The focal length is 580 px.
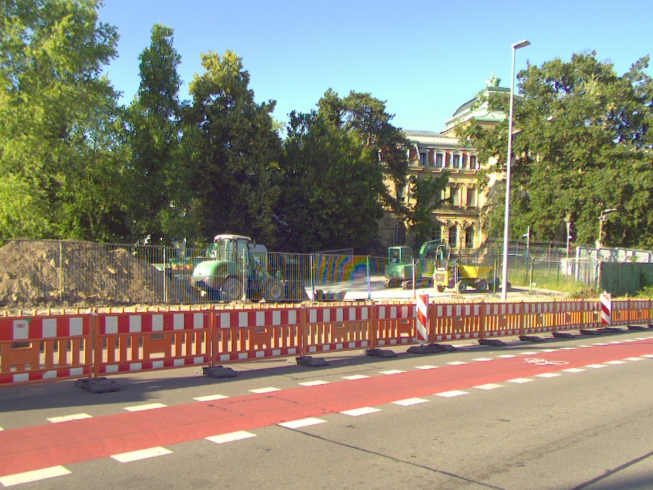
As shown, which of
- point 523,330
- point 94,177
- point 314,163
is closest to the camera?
point 523,330

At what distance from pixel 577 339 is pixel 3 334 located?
15.0 metres

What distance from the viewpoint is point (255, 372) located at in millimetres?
9487

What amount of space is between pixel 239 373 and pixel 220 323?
0.96 metres

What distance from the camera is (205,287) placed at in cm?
2332

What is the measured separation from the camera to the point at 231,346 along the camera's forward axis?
39.4 ft

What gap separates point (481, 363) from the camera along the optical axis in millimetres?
11418

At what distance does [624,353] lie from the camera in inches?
546

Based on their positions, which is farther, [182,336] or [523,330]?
[523,330]

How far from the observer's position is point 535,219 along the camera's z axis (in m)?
66.7

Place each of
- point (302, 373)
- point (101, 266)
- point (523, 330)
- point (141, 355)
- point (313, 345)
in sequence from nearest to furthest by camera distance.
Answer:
1. point (302, 373)
2. point (141, 355)
3. point (313, 345)
4. point (523, 330)
5. point (101, 266)

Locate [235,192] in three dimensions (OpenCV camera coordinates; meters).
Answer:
(-7.00, -3.90, 44.42)

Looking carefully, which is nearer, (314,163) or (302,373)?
(302,373)

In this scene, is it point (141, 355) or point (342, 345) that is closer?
point (141, 355)

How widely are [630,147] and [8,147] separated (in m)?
52.6

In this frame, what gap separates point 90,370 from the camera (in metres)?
8.01

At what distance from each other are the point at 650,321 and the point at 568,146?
38671 mm

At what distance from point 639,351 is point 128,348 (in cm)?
1134

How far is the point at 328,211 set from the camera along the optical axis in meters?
46.7

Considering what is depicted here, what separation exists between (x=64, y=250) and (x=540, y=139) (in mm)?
51447

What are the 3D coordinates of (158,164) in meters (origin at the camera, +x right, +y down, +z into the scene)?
(-11.71, -5.46, 39.83)

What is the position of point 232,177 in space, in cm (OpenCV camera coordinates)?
(-711, -489, 4365)

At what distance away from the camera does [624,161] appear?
192 feet
